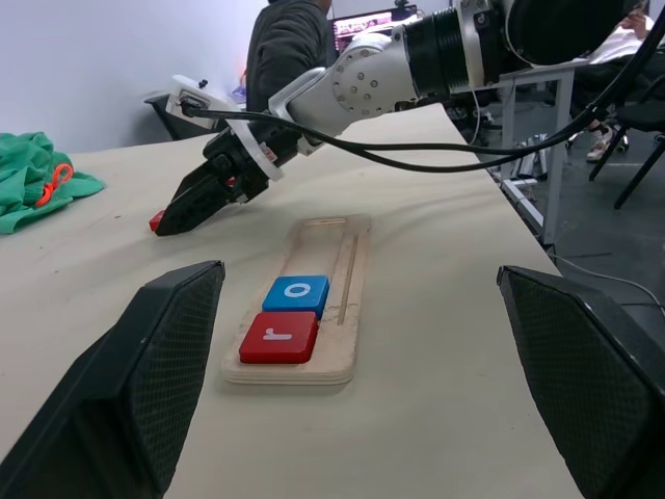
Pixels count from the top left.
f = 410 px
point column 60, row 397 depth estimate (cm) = 5.6
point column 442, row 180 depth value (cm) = 35.5
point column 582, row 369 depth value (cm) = 6.9
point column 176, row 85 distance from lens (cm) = 30.0
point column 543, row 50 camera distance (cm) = 23.6
